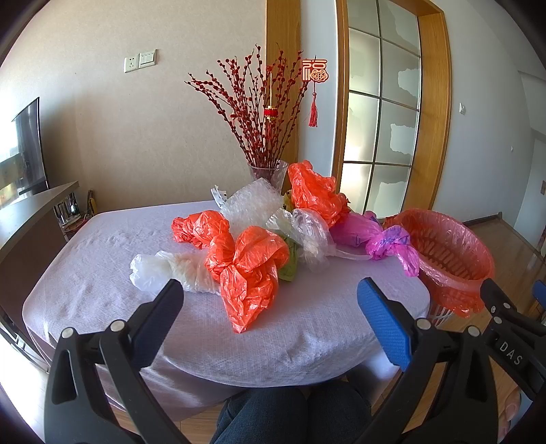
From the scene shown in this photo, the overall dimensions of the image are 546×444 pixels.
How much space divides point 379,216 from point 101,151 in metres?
2.10

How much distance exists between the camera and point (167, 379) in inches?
6.48

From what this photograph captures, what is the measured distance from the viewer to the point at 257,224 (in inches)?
12.23

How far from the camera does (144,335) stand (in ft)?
0.21

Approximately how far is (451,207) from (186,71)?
7.606 ft

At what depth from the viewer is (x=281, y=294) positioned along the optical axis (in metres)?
0.26

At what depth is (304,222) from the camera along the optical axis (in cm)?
27.3

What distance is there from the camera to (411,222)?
1.457ft

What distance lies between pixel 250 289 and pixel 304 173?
0.630 feet

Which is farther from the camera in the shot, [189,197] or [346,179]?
[346,179]

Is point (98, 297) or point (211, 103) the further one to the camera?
point (211, 103)

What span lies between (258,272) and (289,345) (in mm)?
90

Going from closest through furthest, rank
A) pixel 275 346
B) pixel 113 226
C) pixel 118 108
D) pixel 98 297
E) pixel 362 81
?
pixel 275 346 < pixel 98 297 < pixel 113 226 < pixel 118 108 < pixel 362 81

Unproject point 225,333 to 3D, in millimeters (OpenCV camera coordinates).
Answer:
(-50, 119, 202)

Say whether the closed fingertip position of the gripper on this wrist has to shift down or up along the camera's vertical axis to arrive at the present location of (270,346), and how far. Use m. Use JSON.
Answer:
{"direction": "down", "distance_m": 0.093}

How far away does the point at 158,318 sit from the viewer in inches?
3.03

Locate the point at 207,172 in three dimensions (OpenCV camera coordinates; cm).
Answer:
(-31.4, -24.6, 97.2)

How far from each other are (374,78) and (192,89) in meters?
1.20

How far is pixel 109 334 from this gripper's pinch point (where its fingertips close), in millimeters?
99

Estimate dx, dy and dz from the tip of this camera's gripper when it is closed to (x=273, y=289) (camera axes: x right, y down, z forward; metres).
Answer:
(0.002, 0.039, 0.095)

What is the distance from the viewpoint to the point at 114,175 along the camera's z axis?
85.2 cm

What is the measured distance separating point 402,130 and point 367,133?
372mm

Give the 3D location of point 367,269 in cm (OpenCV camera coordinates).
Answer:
(14.7, 7.2, 29.3)

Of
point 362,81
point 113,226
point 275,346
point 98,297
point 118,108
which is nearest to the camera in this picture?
point 275,346

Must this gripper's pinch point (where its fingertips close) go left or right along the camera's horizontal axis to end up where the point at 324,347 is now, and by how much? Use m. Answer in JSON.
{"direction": "right", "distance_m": 0.057}

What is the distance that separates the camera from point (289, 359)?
0.600ft

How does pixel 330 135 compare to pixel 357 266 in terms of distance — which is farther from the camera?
pixel 330 135
